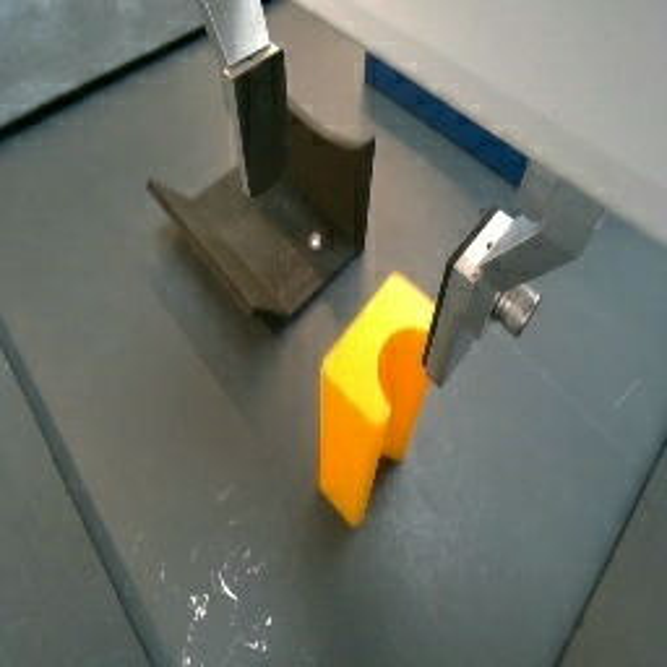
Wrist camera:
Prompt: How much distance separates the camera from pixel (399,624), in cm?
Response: 20.4

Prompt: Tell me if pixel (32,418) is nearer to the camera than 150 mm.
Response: nope

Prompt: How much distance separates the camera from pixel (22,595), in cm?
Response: 17.5

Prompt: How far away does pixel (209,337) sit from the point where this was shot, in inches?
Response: 10.9

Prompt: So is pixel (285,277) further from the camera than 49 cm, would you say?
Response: nope

